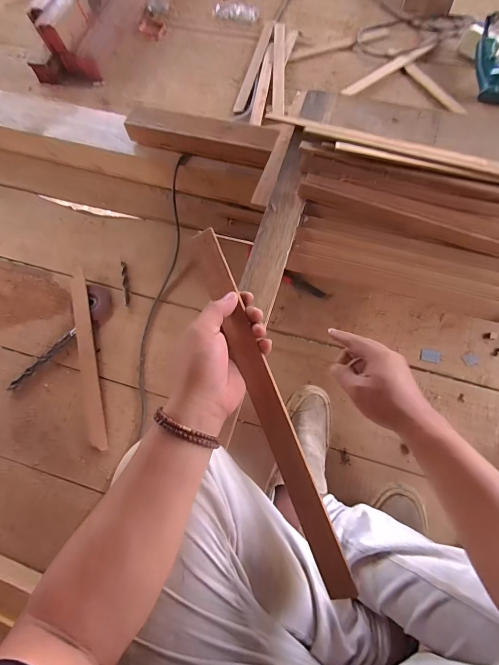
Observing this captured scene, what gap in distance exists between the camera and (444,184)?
568 mm

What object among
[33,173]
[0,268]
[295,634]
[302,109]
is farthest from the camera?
[33,173]

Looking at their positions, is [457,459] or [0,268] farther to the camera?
[0,268]

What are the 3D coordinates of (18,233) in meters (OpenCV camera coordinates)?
(-0.534, -0.229, 0.783)

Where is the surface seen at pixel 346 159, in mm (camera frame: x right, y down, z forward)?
(164, -294, 576)

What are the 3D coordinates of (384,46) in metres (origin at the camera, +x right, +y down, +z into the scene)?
(0.398, -0.846, 1.002)

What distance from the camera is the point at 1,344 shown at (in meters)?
0.704

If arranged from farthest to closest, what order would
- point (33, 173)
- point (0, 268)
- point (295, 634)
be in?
point (33, 173), point (0, 268), point (295, 634)

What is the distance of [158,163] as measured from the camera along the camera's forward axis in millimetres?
807

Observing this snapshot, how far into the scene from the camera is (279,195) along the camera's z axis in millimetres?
600

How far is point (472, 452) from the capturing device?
12.83 inches

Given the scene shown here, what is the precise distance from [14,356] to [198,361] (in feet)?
1.897

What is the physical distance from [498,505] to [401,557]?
17.8cm

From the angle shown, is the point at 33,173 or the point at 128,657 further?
the point at 33,173

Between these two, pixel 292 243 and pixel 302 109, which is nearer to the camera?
pixel 292 243

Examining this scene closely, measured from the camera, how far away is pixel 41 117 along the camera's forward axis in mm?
828

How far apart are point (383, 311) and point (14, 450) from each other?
0.769 m

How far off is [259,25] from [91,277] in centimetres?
95.7

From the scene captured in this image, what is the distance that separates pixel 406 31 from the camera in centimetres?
101.1

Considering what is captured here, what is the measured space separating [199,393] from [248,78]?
40.17 inches

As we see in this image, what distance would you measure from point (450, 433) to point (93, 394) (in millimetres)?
605

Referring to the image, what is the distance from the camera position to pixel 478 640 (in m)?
0.347

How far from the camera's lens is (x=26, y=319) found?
0.725 m
